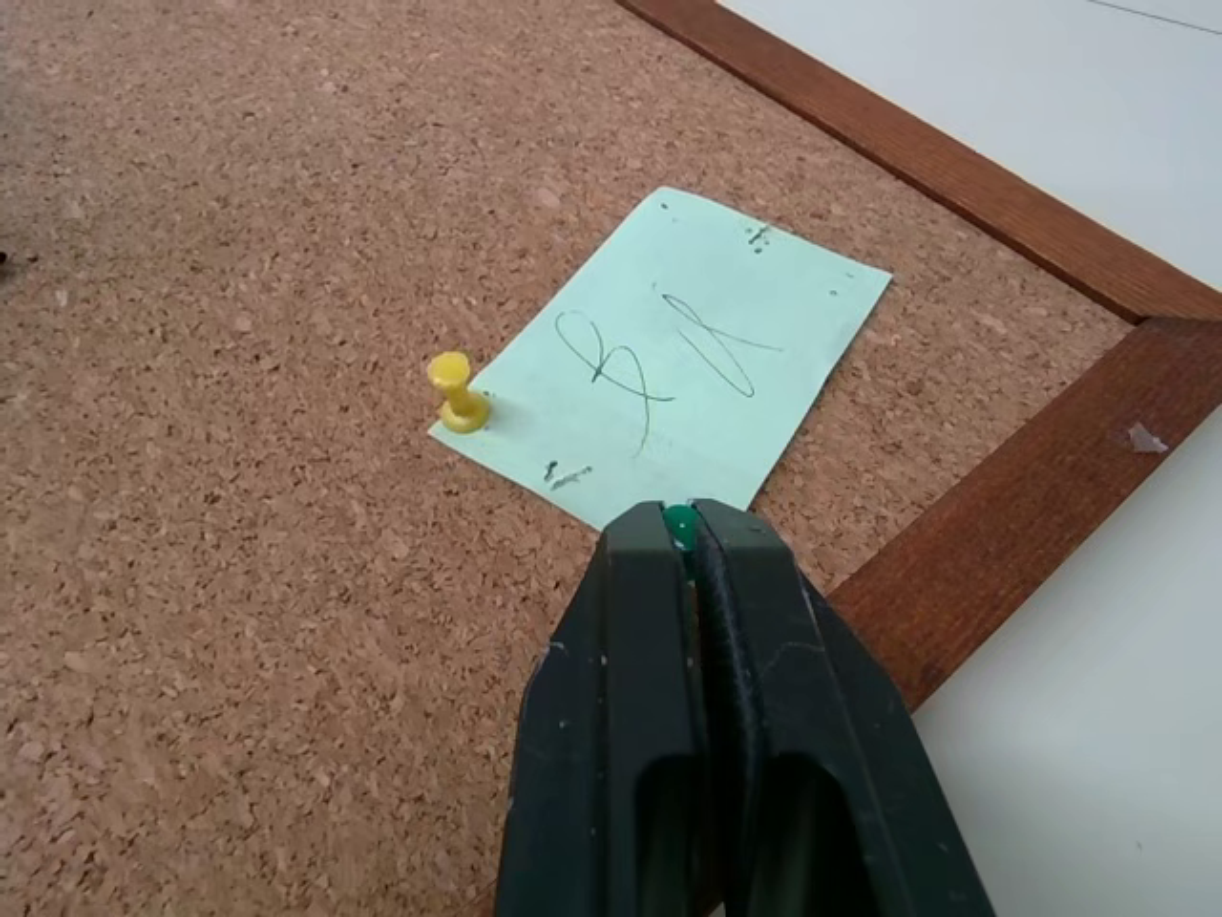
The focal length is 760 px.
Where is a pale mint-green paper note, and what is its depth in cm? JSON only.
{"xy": [669, 373], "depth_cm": 12.6}
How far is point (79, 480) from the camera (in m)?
0.114
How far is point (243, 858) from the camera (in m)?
0.086
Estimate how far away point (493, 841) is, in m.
0.087
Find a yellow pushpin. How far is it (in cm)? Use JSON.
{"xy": [464, 411], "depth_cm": 11.8}
